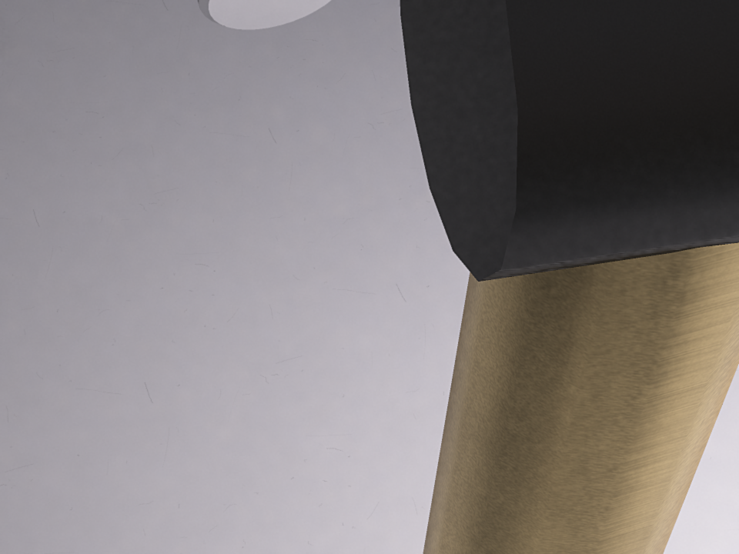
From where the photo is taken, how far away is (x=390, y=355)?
106.1 centimetres

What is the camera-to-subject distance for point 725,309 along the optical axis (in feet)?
1.278

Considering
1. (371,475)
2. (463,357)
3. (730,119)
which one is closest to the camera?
(730,119)

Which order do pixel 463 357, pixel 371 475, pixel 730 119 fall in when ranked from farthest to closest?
1. pixel 371 475
2. pixel 463 357
3. pixel 730 119

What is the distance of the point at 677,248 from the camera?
0.357 meters

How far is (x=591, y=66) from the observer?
313mm

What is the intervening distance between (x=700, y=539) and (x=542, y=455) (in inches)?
21.88

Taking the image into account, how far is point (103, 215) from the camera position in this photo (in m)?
1.143

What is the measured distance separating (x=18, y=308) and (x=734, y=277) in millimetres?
761

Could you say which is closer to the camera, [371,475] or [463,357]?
[463,357]

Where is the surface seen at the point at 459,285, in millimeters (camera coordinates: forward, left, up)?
(1104, -56, -5)

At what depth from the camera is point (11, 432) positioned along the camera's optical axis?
1012mm

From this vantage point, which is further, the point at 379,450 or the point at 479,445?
the point at 379,450

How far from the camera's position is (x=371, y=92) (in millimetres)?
1238

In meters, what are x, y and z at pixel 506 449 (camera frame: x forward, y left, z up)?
(0.446, -0.034, -0.043)

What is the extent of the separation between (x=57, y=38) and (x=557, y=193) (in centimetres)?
99.9

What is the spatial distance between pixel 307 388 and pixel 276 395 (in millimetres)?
19

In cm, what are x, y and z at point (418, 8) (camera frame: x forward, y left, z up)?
(37.7, -1.0, 5.7)

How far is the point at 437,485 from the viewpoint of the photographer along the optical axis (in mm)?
512

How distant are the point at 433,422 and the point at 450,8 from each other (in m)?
0.689

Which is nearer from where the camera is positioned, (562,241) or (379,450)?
(562,241)

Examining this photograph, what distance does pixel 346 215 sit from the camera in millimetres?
1148
